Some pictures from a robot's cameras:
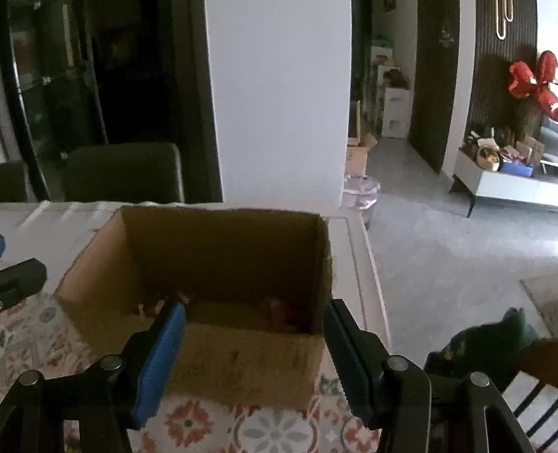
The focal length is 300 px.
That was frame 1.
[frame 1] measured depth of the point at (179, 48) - 117.4 cm
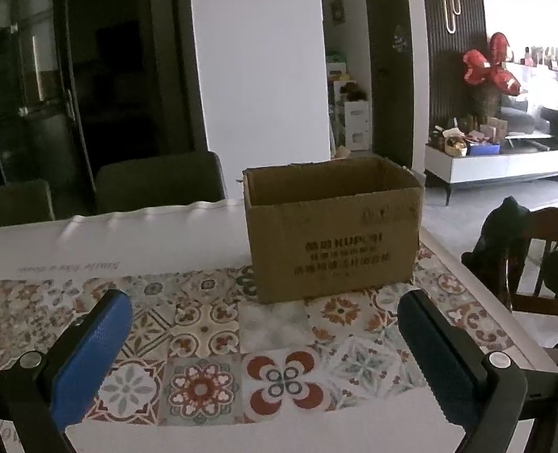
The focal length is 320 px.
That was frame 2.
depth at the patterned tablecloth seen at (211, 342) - 38.1 cm
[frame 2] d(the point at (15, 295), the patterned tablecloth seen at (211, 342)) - 41.4 cm
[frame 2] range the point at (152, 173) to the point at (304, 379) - 67.9 cm
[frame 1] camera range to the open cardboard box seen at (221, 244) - 32.3 cm
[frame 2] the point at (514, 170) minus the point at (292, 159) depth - 62.6 cm
